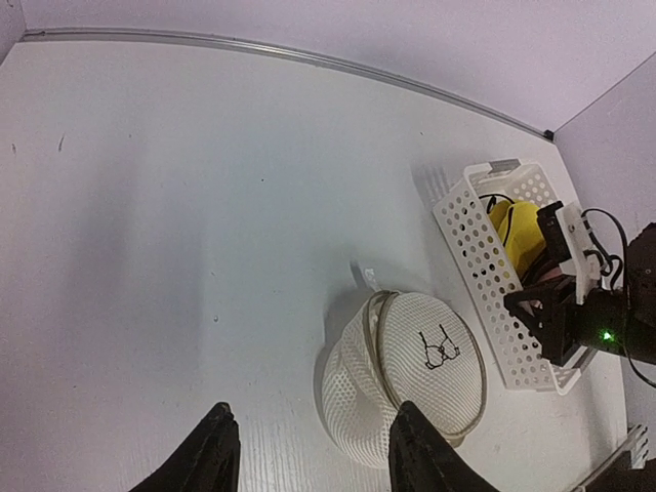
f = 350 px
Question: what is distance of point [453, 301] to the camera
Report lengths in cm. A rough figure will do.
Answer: 40 centimetres.

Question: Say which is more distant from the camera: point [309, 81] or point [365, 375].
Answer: Point [309, 81].

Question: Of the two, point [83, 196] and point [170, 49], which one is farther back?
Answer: Point [170, 49].

